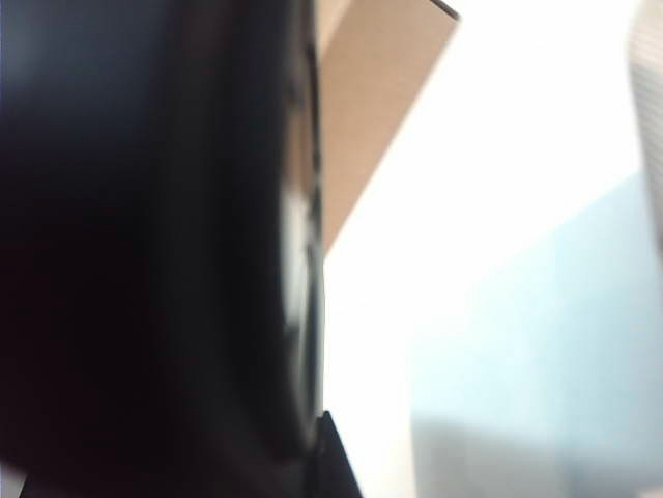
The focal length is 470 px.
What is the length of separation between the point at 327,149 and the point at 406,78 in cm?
6.1

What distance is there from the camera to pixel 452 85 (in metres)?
0.258

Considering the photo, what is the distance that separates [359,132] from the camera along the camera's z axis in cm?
28.0

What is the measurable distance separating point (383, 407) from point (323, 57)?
0.181 meters

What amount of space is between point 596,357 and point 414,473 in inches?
3.45

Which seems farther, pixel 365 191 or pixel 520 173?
pixel 365 191

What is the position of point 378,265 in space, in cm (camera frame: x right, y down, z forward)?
(2.3, 1.0, 26.1)

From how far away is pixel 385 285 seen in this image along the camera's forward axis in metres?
0.249

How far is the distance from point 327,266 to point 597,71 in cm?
18.5

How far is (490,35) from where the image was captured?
0.802 feet

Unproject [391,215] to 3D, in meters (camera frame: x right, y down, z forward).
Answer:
(0.030, -0.018, 0.267)

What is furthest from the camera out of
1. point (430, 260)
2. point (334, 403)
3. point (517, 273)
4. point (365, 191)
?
point (365, 191)

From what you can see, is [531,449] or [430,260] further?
[430,260]

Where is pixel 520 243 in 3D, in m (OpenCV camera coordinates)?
(0.072, -0.002, 0.185)

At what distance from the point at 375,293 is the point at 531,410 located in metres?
0.110

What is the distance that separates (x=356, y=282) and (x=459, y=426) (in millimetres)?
110

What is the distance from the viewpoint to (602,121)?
172mm

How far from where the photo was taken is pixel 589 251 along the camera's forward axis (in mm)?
160

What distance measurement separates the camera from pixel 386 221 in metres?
0.268

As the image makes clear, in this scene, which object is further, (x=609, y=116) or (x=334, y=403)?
(x=334, y=403)

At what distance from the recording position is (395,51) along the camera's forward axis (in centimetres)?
26.4

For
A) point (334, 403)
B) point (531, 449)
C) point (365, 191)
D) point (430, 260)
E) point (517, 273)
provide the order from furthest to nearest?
point (365, 191) → point (334, 403) → point (430, 260) → point (517, 273) → point (531, 449)

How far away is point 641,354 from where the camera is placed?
0.447 ft
